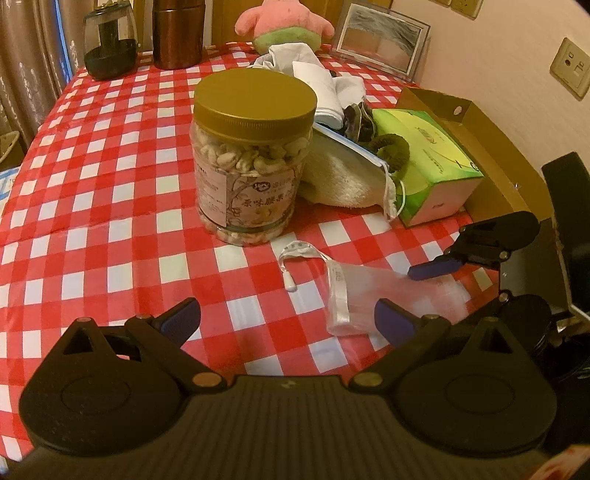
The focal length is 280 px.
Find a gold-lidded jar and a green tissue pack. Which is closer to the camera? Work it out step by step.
Gold-lidded jar: at (253, 117), depth ≈ 16.2 cm
Green tissue pack: at (439, 177), depth ≈ 23.6 cm
Compare the depths: 16.2 < 23.6
Closer: gold-lidded jar
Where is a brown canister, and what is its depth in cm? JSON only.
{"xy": [179, 20], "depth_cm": 38.4}
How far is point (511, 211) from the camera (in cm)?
25.9
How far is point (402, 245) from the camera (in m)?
0.285
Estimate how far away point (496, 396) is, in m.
0.041
